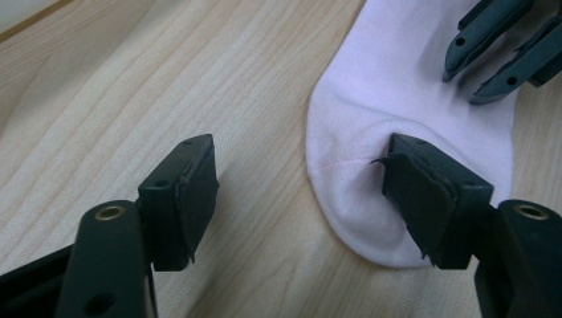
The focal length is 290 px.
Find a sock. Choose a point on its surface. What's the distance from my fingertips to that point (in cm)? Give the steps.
Where the fingertips would meet: at (306, 164), depth ≈ 11.2 cm
Sock: at (383, 96), depth ≈ 11.3 cm
Ahead = object depth - fingertip depth = 11.3 - 11.2 = 0.1 cm
Right of the fingertips ≈ 3.1 cm
Down from the fingertips ≈ -2.7 cm
Straight-line distance = √(ahead² + right² + down²) = √(0.1² + 3.1² + (-2.7)²) = 4.1 cm
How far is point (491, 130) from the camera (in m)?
0.110
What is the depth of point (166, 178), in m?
0.068
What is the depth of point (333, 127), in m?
0.100
